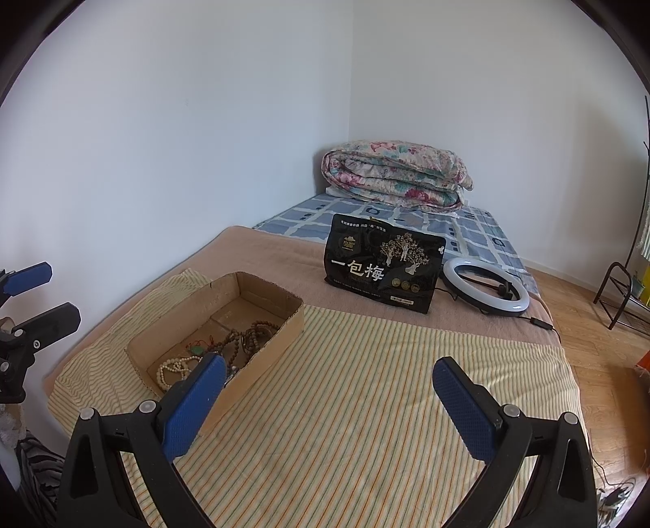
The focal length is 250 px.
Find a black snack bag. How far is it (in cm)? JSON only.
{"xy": [391, 265], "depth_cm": 47.6}
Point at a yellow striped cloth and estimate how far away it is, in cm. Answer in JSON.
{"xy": [344, 435], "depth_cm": 26.5}
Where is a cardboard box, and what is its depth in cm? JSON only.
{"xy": [238, 299], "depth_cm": 46.7}
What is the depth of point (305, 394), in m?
0.315
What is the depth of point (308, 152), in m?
1.093
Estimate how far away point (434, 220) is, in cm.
102.1
